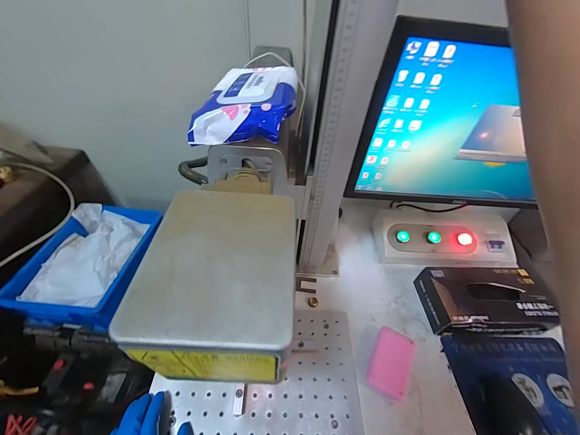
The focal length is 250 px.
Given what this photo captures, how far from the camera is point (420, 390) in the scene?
0.438m

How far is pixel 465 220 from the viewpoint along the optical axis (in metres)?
0.635

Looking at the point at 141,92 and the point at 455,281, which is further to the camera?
the point at 141,92

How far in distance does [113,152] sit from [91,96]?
189 millimetres

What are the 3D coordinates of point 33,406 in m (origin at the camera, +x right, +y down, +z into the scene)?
(-0.688, 0.507, 0.678)

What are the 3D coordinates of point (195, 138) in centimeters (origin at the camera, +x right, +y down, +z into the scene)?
(-9.5, -7.9, 25.6)

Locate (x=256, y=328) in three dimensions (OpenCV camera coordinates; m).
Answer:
(-0.018, 0.061, 0.138)

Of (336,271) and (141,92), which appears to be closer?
(336,271)

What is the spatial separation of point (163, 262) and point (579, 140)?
26.1cm

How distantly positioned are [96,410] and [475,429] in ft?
3.041

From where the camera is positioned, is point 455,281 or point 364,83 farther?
point 455,281

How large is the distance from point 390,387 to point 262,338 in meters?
0.395

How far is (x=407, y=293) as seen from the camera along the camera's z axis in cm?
56.4

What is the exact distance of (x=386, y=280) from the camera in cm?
58.7

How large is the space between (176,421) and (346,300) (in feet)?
1.177

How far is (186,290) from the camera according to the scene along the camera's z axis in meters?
0.150

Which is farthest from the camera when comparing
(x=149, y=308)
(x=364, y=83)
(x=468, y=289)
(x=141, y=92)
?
(x=141, y=92)

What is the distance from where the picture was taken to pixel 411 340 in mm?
473

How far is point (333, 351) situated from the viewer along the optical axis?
0.469 metres

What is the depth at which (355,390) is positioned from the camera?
43.0 centimetres

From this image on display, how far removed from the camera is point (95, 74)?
0.835 meters

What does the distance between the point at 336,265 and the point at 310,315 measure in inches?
5.46

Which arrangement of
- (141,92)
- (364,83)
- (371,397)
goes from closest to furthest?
(364,83), (371,397), (141,92)
